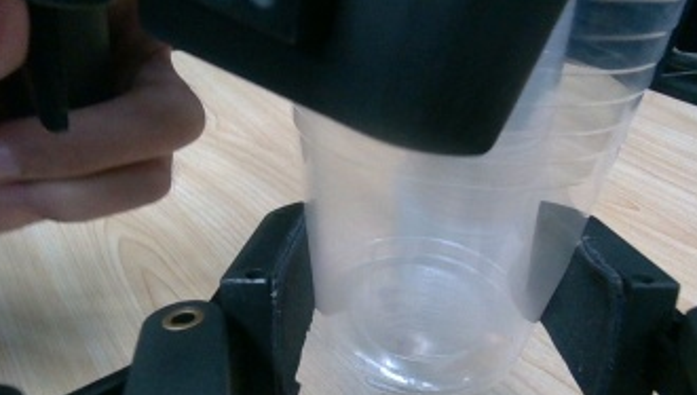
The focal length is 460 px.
Query: At what distance from the camera does the surface at (317, 184) appear? [cm] Digits only.
Result: 8
Query: Point to any cup, then give the depth in cm.
Result: (429, 281), 8 centimetres
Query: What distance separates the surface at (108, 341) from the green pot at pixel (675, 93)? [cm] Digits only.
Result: no green pot in view
Query: Checking: how far is the surface at (672, 180) from my camera right now? [cm] Digits only.
Result: 34
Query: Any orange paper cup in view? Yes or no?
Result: no
